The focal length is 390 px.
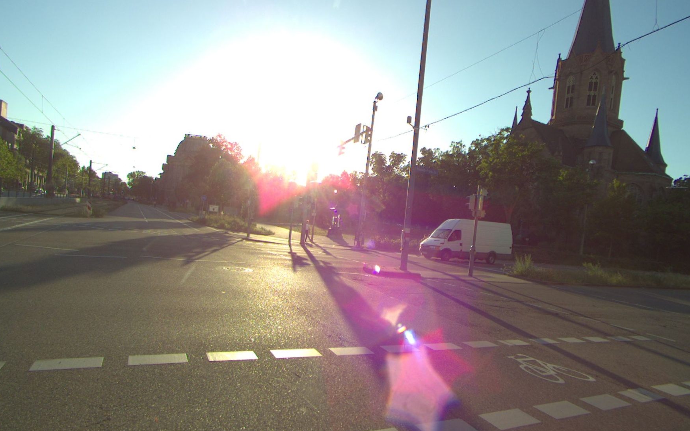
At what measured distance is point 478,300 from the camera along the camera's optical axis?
9.86m

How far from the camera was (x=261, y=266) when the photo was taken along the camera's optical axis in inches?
436

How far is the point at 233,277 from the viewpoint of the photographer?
8.83 metres

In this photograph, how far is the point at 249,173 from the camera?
3938cm

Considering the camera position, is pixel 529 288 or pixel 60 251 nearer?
pixel 60 251

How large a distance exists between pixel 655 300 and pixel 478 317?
40.8 feet

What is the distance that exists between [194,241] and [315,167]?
1053 centimetres

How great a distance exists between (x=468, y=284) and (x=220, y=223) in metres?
28.6

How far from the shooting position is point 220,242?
59.9ft

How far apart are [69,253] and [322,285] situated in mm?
6336

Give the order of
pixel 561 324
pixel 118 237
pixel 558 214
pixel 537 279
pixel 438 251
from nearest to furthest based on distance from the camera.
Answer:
pixel 561 324
pixel 118 237
pixel 537 279
pixel 438 251
pixel 558 214

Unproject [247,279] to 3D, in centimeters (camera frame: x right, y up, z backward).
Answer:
(-218, -139, -867)

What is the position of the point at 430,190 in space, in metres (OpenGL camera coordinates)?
(12.50, 3.43, -57.14)

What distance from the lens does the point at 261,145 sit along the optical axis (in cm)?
5798

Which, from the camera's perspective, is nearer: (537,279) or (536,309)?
(536,309)

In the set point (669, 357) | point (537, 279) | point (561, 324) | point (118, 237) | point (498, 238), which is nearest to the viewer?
point (669, 357)

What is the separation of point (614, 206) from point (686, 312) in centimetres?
3866

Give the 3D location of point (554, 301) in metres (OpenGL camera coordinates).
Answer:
(6.03, -2.39, -11.10)

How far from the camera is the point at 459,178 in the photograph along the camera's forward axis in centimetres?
5103

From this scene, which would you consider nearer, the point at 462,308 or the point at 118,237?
the point at 462,308

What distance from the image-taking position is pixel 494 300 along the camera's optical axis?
32.9ft

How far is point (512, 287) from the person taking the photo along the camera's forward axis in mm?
13561

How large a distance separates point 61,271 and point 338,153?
16.4 meters
